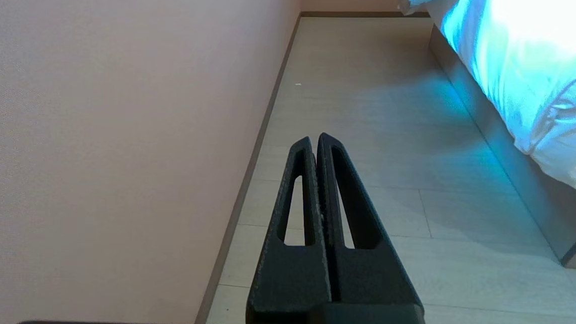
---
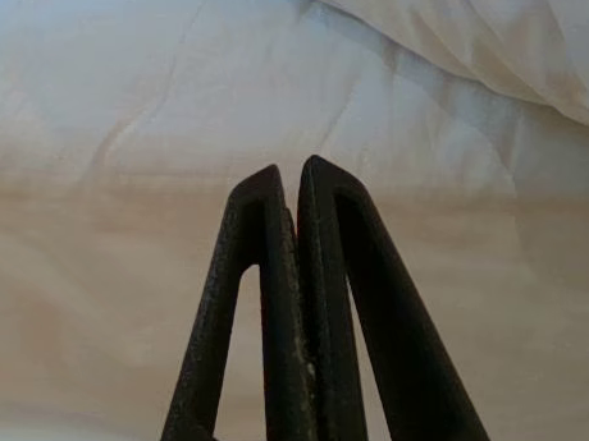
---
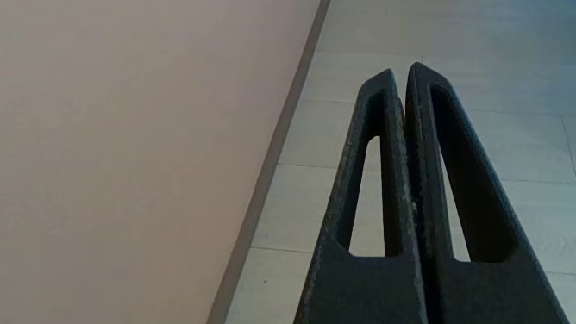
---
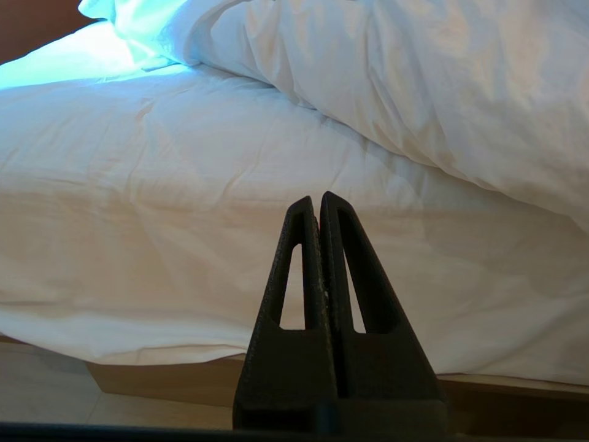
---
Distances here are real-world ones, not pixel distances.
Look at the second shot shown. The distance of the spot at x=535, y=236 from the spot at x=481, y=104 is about 65 millimetres.
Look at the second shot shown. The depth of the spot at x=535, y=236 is 392 millimetres.
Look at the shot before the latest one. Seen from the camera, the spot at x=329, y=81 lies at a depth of 1264 millimetres.
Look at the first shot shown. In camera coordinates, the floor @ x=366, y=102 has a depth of 1503 millimetres.
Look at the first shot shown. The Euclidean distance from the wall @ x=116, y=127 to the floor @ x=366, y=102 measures 1259 millimetres.
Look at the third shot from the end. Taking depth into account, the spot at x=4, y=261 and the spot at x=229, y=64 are 151 millimetres apart.
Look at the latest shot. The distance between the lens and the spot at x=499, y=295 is 410 millimetres.
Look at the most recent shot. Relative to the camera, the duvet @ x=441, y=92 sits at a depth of 306 millimetres.
